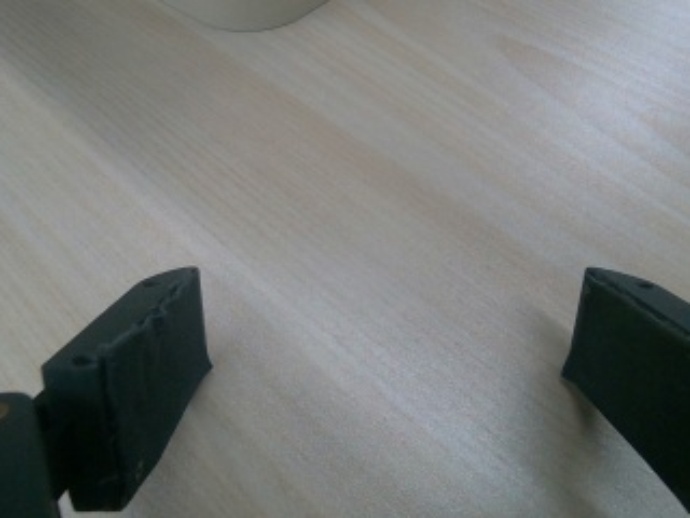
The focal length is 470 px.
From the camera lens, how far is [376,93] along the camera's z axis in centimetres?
14.4

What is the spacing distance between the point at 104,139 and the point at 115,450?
10.4 cm

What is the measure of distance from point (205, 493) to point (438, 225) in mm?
81

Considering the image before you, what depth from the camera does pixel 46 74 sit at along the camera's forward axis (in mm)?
150

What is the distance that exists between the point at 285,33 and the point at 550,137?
9.3cm

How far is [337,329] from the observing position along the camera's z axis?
0.108 meters

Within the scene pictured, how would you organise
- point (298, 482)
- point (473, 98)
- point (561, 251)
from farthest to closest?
1. point (473, 98)
2. point (561, 251)
3. point (298, 482)

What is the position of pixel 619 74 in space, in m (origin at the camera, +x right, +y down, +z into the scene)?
(0.088, -0.059, 0.149)

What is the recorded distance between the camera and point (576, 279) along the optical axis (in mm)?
114

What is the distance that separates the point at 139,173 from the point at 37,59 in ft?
0.217

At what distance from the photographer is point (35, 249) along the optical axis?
11.8 cm

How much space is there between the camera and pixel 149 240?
0.119 m

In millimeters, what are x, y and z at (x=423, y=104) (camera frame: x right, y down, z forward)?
(24, -47, 142)

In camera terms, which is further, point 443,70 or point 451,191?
point 443,70

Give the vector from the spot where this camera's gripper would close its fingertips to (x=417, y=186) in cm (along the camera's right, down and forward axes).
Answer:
(1.1, -2.6, 1.5)

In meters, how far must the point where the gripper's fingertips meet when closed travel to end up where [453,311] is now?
0.018

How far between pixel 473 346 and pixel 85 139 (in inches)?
4.82

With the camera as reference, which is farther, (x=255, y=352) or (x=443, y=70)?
(x=443, y=70)

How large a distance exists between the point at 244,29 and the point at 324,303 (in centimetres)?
10.2

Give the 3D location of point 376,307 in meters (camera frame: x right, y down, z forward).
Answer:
(0.007, 0.011, 0.111)

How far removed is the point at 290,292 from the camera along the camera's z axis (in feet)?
0.369

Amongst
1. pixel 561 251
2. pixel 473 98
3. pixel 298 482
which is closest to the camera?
pixel 298 482

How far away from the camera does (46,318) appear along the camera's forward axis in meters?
0.110

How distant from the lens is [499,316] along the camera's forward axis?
0.360ft

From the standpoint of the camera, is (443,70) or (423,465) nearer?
(423,465)

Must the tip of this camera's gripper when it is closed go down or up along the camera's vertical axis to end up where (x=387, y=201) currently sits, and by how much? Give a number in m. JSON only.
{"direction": "up", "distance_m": 0.022}

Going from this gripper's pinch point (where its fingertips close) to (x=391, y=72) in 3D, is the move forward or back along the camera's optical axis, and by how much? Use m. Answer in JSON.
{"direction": "forward", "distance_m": 0.037}
